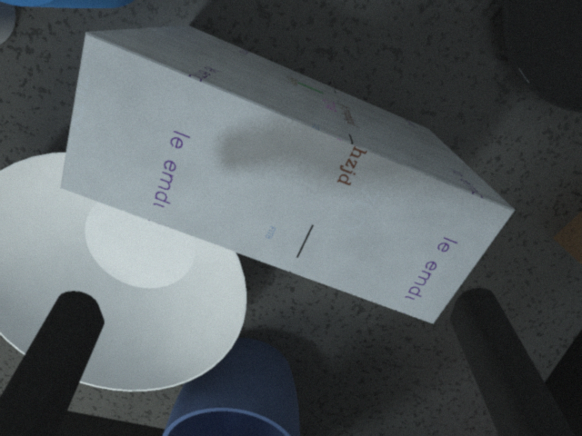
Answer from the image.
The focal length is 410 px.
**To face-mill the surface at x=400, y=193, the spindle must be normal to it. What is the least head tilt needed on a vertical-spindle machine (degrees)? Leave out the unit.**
0

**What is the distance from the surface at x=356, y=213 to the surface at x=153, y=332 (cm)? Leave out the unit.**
30.0

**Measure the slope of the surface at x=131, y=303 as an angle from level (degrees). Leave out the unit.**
45

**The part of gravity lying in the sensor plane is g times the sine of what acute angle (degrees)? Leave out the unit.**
26

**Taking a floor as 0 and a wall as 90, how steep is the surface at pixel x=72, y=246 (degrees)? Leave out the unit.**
44

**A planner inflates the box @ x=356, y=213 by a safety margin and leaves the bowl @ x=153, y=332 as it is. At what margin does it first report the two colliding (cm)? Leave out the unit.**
1.2

